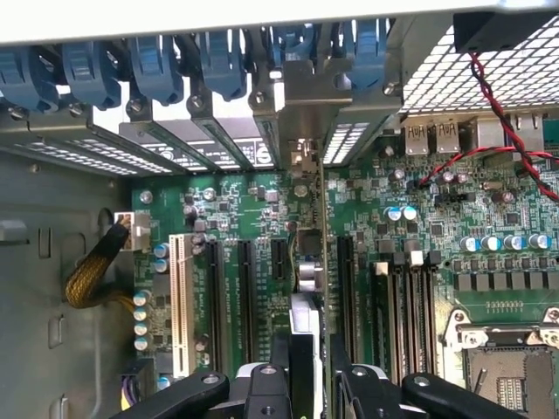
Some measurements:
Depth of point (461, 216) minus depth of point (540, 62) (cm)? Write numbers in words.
nine centimetres

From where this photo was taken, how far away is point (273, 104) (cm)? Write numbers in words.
eleven centimetres

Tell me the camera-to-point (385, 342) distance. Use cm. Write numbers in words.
twenty-one centimetres

